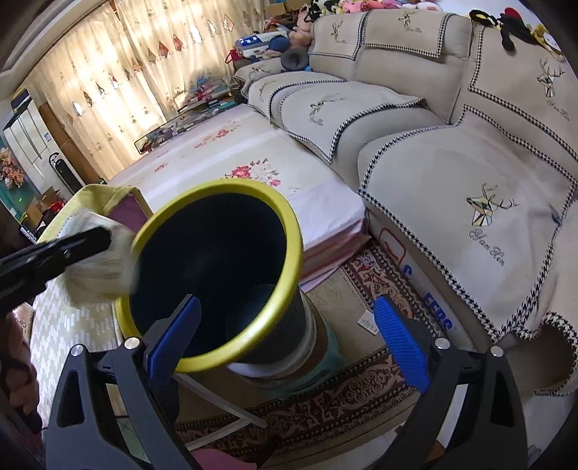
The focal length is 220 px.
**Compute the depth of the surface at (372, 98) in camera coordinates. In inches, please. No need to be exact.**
31 inches

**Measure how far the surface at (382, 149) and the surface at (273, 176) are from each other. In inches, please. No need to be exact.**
23 inches

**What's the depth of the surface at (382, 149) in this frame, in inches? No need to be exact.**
24 inches

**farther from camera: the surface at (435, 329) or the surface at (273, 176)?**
the surface at (273, 176)

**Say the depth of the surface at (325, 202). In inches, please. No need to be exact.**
35 inches

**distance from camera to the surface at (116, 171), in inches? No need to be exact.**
85 inches

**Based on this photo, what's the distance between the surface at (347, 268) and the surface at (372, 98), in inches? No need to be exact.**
30 inches

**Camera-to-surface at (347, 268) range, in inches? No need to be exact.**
35 inches

